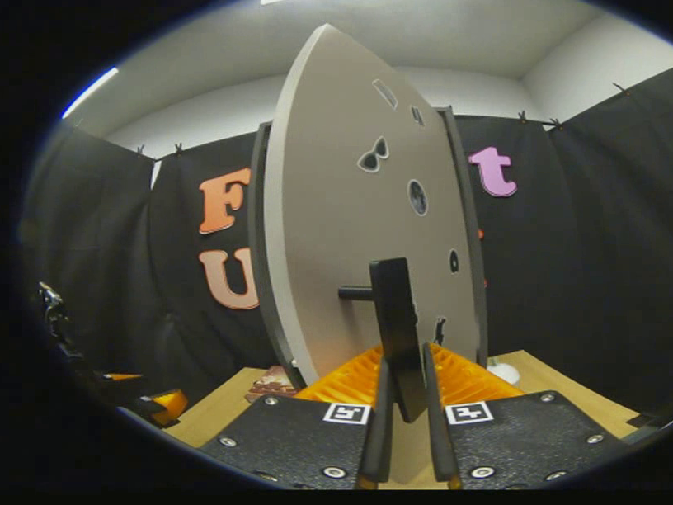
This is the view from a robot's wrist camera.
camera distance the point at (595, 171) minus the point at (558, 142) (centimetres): -16.0
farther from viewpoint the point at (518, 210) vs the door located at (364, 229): point at (518, 210)
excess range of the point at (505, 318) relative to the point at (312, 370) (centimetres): 67.5
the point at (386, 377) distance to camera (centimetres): 10.3
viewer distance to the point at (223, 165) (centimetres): 100.8
